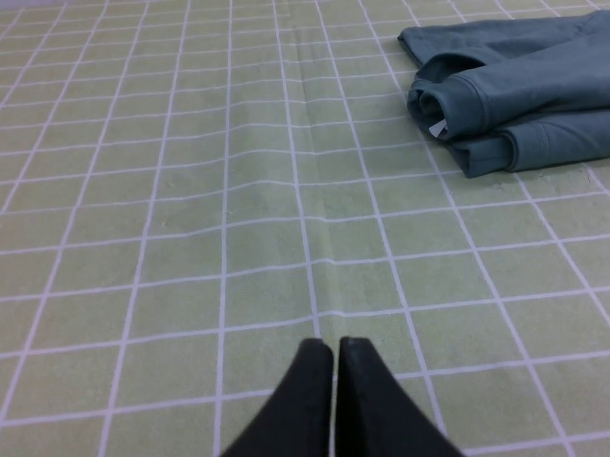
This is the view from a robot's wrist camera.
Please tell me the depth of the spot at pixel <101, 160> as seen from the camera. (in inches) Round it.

Approximately 17 in.

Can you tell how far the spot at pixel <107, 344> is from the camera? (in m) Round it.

Depth: 0.29 m.

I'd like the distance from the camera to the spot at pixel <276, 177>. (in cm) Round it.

About 39 cm.

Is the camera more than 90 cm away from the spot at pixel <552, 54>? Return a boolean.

False

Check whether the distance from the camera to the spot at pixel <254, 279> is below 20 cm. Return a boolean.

False

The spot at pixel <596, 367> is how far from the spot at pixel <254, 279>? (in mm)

It comes to 174 mm.

